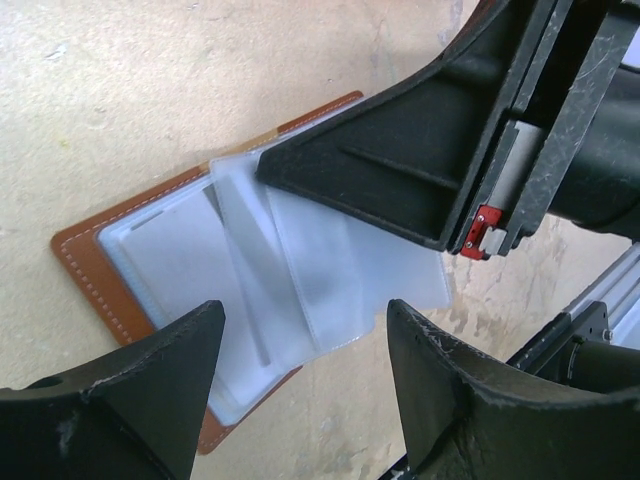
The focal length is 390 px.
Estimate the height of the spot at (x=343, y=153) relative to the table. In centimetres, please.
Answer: 5.2 cm
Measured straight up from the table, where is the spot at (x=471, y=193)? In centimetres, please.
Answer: 8.3 cm
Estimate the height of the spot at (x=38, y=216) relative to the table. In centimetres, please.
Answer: 0.0 cm
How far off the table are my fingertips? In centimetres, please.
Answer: 3.5 cm
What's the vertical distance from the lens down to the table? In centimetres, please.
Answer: 15.7 cm
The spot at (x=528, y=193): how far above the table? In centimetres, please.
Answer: 9.8 cm
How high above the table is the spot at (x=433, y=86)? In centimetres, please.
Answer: 7.7 cm
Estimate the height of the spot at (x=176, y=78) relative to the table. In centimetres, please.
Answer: 0.0 cm
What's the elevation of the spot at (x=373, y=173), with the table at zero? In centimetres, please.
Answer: 5.9 cm
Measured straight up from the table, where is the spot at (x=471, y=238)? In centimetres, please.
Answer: 8.1 cm
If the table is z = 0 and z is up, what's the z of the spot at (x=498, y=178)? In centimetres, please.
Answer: 8.9 cm
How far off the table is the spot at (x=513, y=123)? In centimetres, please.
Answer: 9.5 cm
